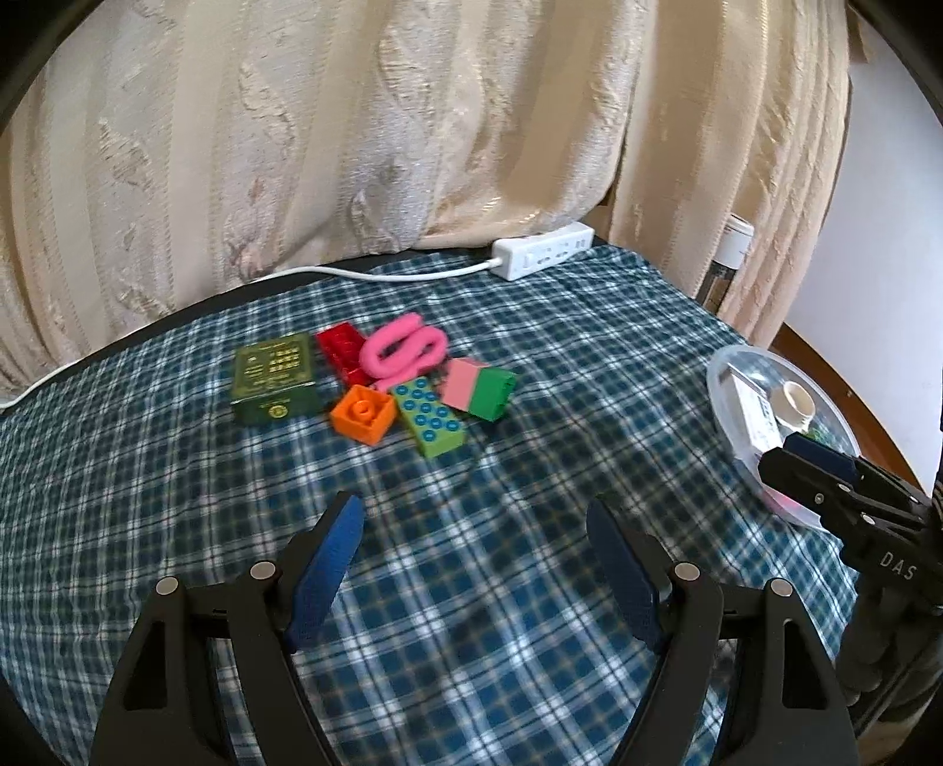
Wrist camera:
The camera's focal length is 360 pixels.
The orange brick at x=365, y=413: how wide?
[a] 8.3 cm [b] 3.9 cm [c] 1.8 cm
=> [b] 3.9 cm
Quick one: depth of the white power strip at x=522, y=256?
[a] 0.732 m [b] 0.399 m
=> [b] 0.399 m
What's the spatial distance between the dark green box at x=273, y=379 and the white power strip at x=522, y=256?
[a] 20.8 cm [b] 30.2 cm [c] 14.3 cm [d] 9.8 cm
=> [b] 30.2 cm
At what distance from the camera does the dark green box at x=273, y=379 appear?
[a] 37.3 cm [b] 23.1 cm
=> [b] 23.1 cm
